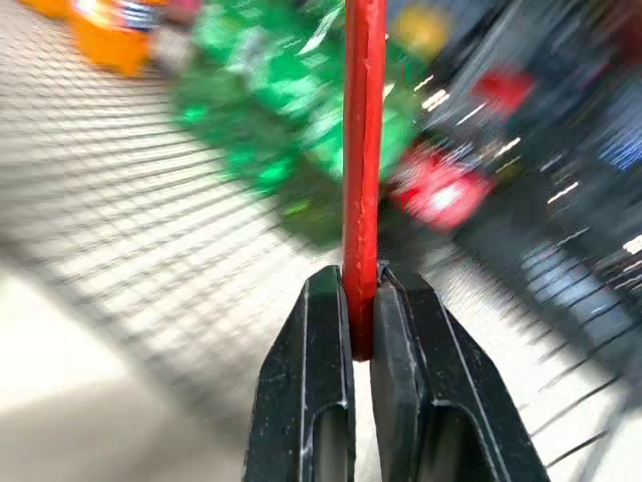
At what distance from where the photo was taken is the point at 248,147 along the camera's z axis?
0.920 ft

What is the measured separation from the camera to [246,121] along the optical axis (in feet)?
0.896

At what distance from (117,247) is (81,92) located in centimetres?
16.3

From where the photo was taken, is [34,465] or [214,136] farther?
[214,136]

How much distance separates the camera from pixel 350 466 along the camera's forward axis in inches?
2.43

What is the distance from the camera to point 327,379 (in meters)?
0.061

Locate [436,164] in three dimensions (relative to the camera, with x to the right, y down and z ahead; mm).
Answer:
(72, -46, 240)

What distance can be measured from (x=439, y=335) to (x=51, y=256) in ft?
0.532

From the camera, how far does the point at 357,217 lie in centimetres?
7.6

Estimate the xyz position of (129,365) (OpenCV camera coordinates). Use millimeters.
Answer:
(-69, 46, 145)

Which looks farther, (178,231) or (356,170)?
(178,231)

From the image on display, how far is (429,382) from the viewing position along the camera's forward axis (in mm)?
61

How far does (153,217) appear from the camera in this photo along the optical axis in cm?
21.7

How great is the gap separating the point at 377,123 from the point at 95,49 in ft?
1.002

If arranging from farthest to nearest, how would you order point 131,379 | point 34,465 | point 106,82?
point 106,82
point 131,379
point 34,465

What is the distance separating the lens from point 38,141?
214 mm

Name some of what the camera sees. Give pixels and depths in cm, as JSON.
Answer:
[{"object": "red bottle opener", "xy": [364, 152], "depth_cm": 7.5}]
